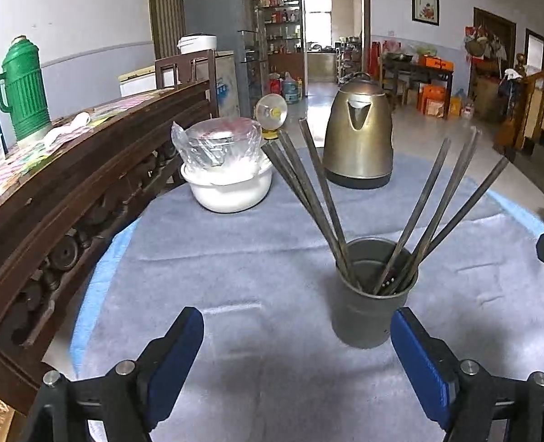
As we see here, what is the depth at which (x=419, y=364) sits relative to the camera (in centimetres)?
7.6

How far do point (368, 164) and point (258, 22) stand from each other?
144.56 inches

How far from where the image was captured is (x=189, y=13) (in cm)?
223.8

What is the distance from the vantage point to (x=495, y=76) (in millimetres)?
3283

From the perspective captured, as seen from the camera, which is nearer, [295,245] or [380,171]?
[295,245]

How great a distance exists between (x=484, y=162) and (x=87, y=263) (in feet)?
10.00

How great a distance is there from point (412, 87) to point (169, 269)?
4652mm

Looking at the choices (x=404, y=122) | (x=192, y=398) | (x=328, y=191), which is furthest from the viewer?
(x=404, y=122)

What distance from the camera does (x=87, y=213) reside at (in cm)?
43.0

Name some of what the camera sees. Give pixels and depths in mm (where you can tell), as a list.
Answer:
- brass-coloured kettle (359, 138): 510 mm
- green thermos (23, 93)
- round table (250, 402): 242 mm
- dark metal cup (371, 293)

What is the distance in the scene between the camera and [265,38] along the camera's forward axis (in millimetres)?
3489

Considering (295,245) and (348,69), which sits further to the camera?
(348,69)

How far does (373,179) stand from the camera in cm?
55.1

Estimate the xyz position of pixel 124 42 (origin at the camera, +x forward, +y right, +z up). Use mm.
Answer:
(1593, -1154, 1370)

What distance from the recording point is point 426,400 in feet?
0.21

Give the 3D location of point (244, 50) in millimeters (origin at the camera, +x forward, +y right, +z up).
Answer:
(2491, -312, 1756)

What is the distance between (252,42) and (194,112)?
2.65 m

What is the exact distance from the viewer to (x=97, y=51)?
1352 millimetres
